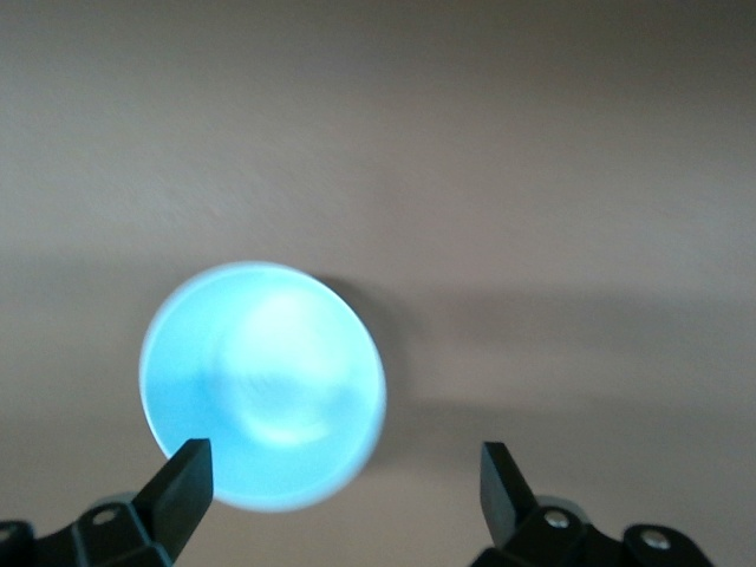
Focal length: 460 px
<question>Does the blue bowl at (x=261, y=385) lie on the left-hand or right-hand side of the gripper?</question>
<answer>left</answer>
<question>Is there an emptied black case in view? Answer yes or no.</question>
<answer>no</answer>
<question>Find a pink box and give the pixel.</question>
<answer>no pink box visible</answer>
